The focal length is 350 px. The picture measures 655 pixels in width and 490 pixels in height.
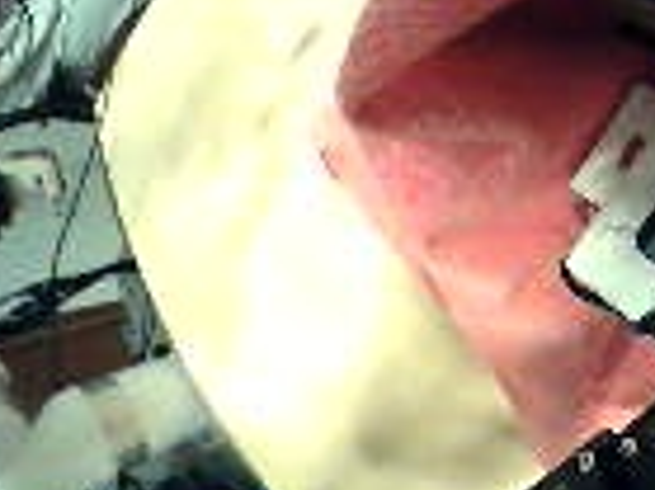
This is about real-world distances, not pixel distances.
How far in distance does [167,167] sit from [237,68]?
0.131 meters

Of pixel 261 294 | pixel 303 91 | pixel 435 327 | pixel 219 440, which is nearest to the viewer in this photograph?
pixel 435 327

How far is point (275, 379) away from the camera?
30.9 centimetres

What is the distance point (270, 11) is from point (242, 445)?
1.323 ft

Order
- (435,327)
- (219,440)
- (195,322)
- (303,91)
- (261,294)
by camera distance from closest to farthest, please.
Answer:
(435,327), (303,91), (261,294), (195,322), (219,440)

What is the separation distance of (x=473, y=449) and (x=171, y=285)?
328 millimetres

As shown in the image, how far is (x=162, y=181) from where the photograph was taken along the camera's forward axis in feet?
1.264

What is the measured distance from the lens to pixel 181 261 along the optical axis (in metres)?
0.371

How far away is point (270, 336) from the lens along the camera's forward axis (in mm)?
305

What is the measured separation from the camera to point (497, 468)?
0.655ft

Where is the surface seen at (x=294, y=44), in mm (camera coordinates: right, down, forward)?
(-36, -153, 268)

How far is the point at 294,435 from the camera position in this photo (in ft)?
1.007

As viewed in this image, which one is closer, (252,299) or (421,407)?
(421,407)

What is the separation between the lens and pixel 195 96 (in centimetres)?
34.6

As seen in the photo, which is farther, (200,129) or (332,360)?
(200,129)

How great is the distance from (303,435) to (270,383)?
0.172ft

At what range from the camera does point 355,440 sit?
267 mm

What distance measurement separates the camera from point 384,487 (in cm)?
25.8

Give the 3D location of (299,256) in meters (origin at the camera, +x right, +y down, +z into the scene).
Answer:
(-0.021, 0.009, 0.277)

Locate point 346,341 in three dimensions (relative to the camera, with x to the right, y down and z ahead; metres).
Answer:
(0.011, 0.069, 0.259)

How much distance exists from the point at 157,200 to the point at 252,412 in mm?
234

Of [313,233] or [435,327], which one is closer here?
[435,327]

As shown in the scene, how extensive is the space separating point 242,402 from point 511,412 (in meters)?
0.252
